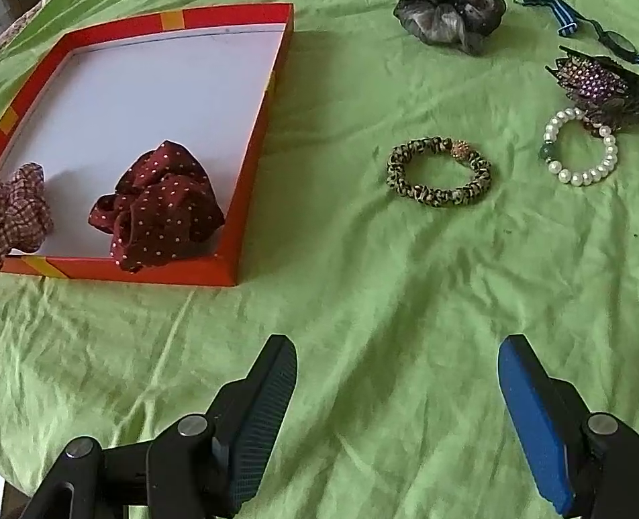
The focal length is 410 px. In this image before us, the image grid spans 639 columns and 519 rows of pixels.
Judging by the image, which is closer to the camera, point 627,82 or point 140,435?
point 140,435

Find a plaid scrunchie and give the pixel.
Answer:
(7, 216)

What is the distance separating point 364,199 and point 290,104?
10.6 centimetres

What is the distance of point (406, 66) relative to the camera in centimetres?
29.6

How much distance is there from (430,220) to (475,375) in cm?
9.1

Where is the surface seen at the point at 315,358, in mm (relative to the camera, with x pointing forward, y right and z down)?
(188, -3, 46)

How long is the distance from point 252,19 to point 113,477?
37.6 centimetres

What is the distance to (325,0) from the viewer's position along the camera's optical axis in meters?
0.364

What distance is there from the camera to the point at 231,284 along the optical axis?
0.704 ft

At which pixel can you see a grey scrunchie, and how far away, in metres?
(449, 7), 0.284 metres

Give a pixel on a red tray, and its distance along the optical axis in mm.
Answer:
[260, 109], 249 mm

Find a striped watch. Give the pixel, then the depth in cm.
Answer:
(609,39), 29.5 cm

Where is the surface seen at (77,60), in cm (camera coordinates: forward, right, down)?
(34.8, -27.1, -20.1)

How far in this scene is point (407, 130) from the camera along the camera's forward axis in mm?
261

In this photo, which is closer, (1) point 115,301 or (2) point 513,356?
(2) point 513,356

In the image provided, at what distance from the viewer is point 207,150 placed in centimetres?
26.3

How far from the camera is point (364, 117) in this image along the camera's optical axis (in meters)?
0.272

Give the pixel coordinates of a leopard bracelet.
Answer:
[439,174]

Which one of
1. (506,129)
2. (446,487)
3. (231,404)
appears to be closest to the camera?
(231,404)

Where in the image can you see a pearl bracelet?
(578,147)

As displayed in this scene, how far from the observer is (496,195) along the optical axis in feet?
0.756

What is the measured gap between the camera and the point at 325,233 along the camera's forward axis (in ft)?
0.745

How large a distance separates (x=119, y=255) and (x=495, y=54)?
0.317m
